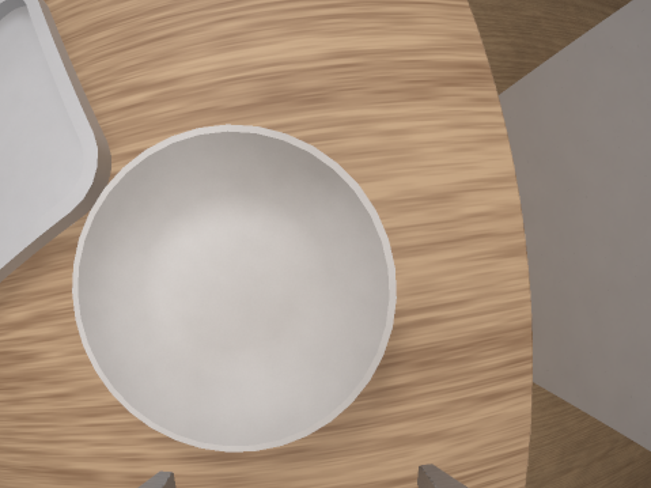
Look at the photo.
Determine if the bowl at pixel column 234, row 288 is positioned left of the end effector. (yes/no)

yes

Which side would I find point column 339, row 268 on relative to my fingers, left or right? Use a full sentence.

In the photo, point column 339, row 268 is found to the right of the gripper.

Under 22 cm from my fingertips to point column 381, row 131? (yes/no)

yes

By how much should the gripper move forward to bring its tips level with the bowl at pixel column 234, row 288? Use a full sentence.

The approach depth from the fingertips to the bowl at pixel column 234, row 288 is about 0.061 m.

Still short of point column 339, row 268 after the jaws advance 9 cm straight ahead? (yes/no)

no

